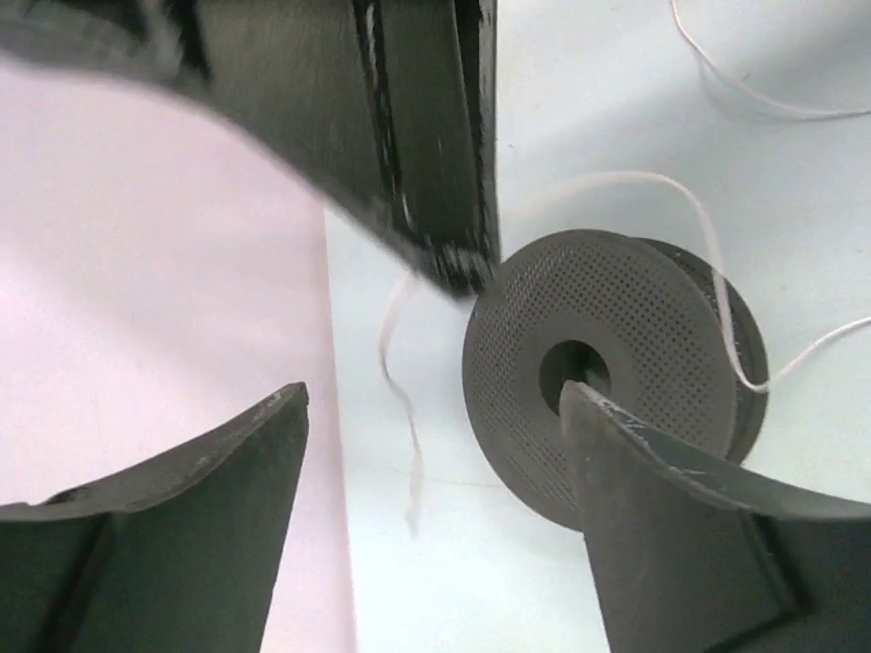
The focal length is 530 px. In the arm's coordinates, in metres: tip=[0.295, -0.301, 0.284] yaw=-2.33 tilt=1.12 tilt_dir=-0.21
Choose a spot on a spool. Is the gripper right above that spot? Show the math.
Spool: at (640, 313)
Spot straight below the gripper: (715, 359)
Gap right in the picture: about -0.042 m
Gap up in the picture: about 0.027 m
Picture right, in the arm's axes = (cos(yaw), sin(yaw)) = (cos(-2.33), sin(-2.33)) = (-0.688, -0.725)
Picture up, in the arm's axes = (-sin(yaw), cos(yaw)) = (0.725, -0.688)
Move = gap right * picture right + gap up * picture up = -0.042 * (-0.688, -0.725) + 0.027 * (0.725, -0.688) = (0.048, 0.012) m
New position = tip + move = (0.295, -0.301) + (0.048, 0.012) = (0.343, -0.289) m
Length of the move = sqrt(0.048^2 + 0.012^2) = 0.049 m
Lined up (within 0.02 m)? 0.049 >= 0.02, so no
